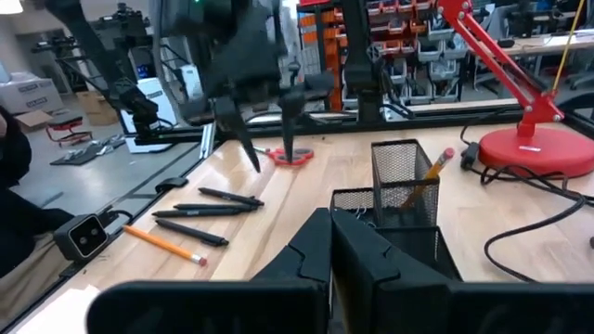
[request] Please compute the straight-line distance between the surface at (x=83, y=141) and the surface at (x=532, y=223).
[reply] approximately 4529 mm
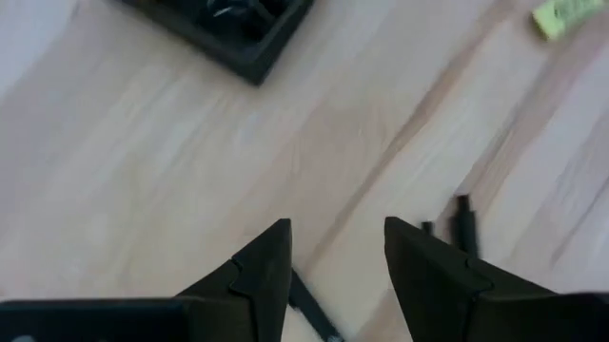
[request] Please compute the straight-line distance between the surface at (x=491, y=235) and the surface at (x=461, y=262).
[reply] approximately 129 mm
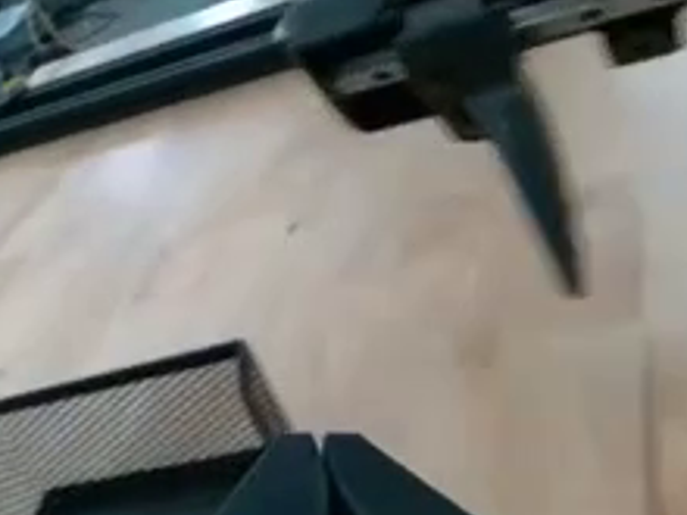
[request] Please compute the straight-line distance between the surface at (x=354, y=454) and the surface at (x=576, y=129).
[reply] approximately 369 mm
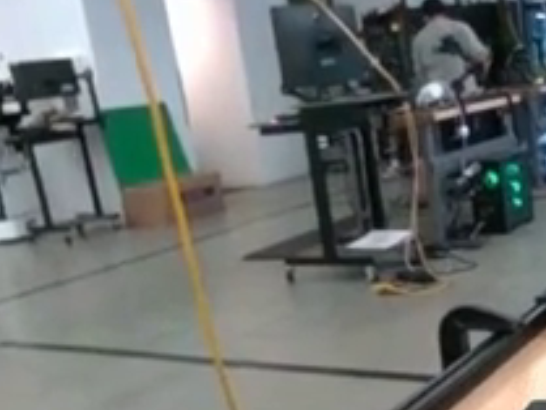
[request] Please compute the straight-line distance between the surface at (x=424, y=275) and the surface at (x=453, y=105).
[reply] approximately 1160 mm
